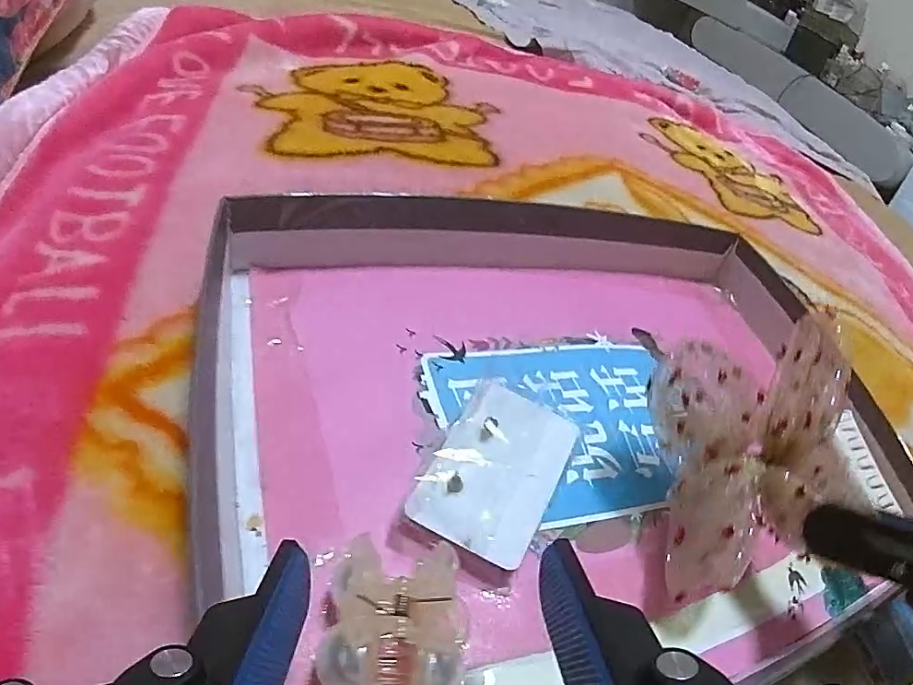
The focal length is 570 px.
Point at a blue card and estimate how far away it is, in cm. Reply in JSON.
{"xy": [607, 422], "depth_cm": 22.2}
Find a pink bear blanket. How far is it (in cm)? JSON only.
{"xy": [8, 385], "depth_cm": 18.4}
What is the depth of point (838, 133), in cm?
130.0
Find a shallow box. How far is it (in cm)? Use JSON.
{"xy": [239, 210], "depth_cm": 22.6}
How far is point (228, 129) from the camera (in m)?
0.331
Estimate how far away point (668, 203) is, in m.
0.394
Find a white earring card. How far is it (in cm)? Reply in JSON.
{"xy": [497, 468], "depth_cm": 18.6}
